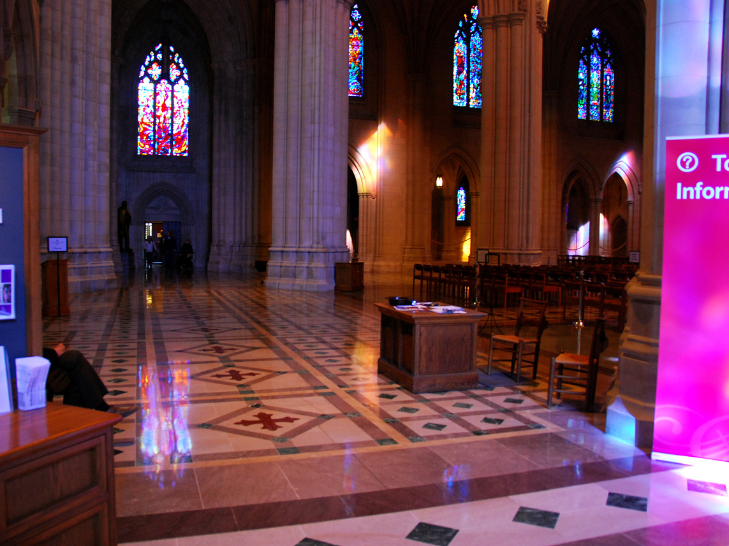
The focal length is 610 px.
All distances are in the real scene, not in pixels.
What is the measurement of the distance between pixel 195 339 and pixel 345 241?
1069cm

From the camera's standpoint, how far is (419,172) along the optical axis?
29.2 m

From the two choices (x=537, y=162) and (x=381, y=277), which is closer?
(x=537, y=162)

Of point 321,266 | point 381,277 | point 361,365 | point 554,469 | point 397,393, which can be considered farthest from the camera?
point 381,277

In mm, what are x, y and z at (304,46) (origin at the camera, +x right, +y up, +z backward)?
(-1829, 6889, -18424)

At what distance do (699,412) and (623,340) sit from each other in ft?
3.30

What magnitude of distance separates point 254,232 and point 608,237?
22.0 meters

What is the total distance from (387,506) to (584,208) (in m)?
35.4

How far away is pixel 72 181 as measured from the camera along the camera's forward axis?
14772 mm

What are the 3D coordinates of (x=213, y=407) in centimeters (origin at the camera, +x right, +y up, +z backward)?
(-139, -124, -555)

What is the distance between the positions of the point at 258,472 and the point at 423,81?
27.1 meters

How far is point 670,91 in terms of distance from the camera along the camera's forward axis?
492cm

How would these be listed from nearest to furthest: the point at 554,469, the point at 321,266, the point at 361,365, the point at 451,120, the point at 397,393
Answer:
the point at 554,469
the point at 397,393
the point at 361,365
the point at 321,266
the point at 451,120

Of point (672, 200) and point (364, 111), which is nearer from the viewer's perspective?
point (672, 200)

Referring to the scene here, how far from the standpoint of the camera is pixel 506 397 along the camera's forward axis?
20.4 ft

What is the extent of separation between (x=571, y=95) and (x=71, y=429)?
34.2 metres

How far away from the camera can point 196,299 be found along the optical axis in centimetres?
1490

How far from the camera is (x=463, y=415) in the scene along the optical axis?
5555mm

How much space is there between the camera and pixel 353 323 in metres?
11.0

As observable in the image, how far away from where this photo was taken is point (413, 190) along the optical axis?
95.3 ft

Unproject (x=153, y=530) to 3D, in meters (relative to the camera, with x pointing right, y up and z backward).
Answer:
(-1.12, -1.37, -3.19)

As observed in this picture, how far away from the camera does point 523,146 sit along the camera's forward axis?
20722 mm

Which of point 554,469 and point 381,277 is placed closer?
point 554,469
